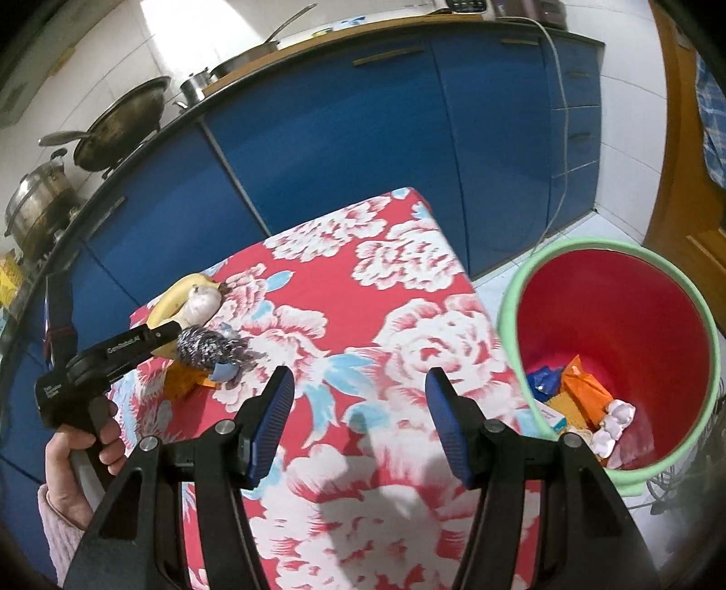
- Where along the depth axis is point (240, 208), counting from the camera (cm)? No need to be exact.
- 49cm.
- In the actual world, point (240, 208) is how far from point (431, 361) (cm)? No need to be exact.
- 47cm.
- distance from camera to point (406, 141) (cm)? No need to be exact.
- 51cm.
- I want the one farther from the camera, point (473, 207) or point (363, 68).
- Point (473, 207).
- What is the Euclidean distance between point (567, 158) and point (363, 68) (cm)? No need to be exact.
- 73cm.
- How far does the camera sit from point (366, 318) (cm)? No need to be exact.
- 23cm.
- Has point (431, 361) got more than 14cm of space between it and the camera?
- Yes.
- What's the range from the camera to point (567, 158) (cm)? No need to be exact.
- 64cm.
